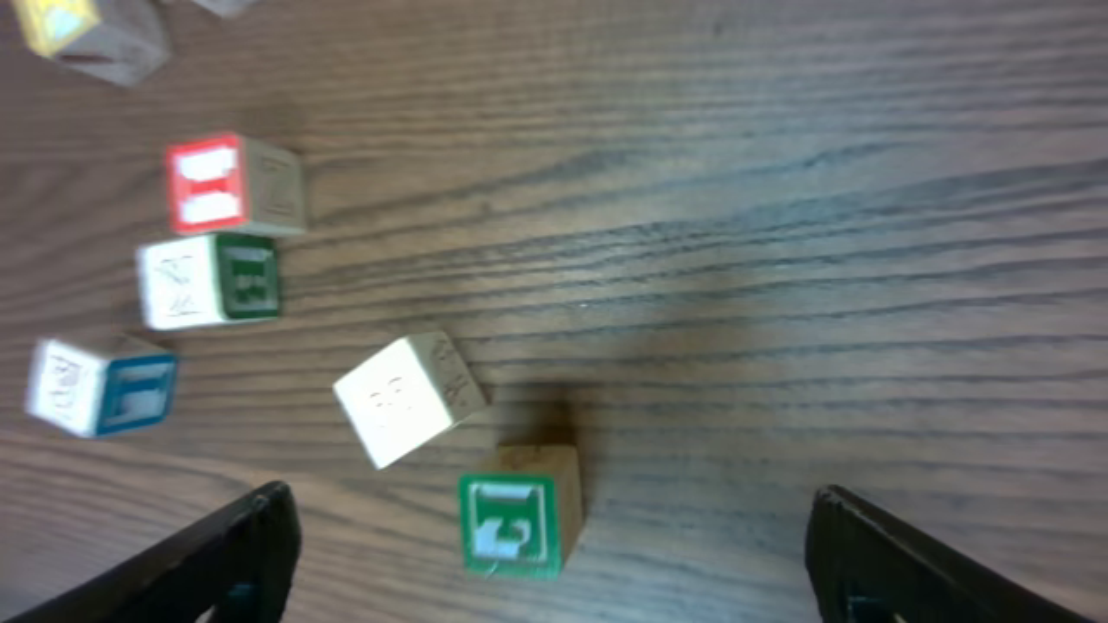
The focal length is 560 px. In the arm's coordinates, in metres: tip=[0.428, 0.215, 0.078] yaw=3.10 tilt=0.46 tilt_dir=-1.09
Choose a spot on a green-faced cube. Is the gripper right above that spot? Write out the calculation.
Green-faced cube: at (210, 279)
Going straight down, the gripper lands at: (615, 409)
Error right in the image ≈ -0.130 m
Error up in the image ≈ 0.040 m
Image right, in the arm's axes = (cos(yaw), sin(yaw)) = (cos(3.10), sin(3.10)) = (-0.999, 0.042)
Image up, in the arm's axes = (-sin(yaw), cos(yaw)) = (-0.042, -0.999)
Move = error right × image right + error up × image up = -0.130 × (-0.999, 0.042) + 0.040 × (-0.042, -0.999) = (0.128, -0.045) m
Goal = tip + move = (0.428, 0.215) + (0.128, -0.045) = (0.556, 0.170) m
Length of the move = √(0.128² + (-0.045)²) = 0.136 m
Lined up (within 0.02 m)? 0.136 ≥ 0.02, so no
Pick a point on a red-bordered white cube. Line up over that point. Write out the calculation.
Red-bordered white cube: at (236, 179)
Going straight down, the gripper lands at: (615, 409)
Error right in the image ≈ -0.119 m
Error up in the image ≈ 0.072 m
Image right, in the arm's axes = (cos(yaw), sin(yaw)) = (cos(3.10), sin(3.10)) = (-0.999, 0.042)
Image up, in the arm's axes = (-sin(yaw), cos(yaw)) = (-0.042, -0.999)
Move = error right × image right + error up × image up = -0.119 × (-0.999, 0.042) + 0.072 × (-0.042, -0.999) = (0.116, -0.077) m
Goal = tip + move = (0.428, 0.215) + (0.116, -0.077) = (0.544, 0.138) m
Length of the move = √(0.116² + (-0.077)²) = 0.139 m
Lined up before moving (within 0.02 m)? 0.139 ≥ 0.02, so no
